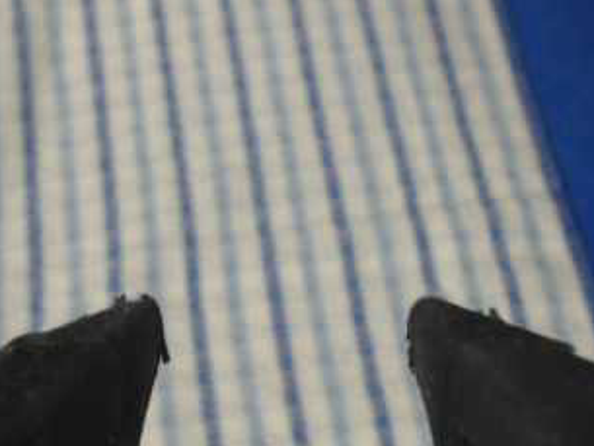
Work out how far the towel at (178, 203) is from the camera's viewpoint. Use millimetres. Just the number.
401
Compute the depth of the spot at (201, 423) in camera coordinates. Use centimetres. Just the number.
36
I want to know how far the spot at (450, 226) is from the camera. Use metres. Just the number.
0.40
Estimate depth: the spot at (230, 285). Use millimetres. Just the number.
387
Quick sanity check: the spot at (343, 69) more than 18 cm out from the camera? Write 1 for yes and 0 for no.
1
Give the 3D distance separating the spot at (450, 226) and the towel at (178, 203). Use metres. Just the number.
0.09
